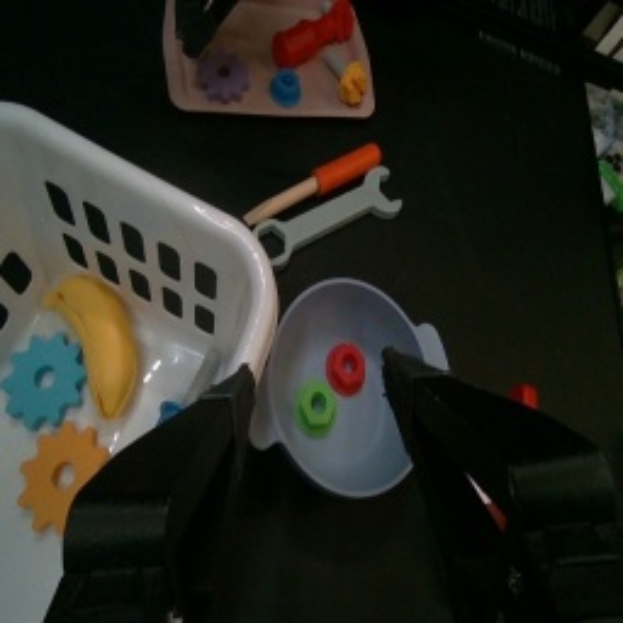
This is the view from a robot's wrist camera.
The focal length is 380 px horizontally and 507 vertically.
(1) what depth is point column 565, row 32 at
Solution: 53.9 cm.
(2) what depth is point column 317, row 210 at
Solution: 36.3 cm.
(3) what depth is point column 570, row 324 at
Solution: 39.3 cm.
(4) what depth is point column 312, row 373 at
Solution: 31.1 cm.
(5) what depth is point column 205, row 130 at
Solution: 37.4 cm.
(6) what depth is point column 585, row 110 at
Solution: 50.4 cm.
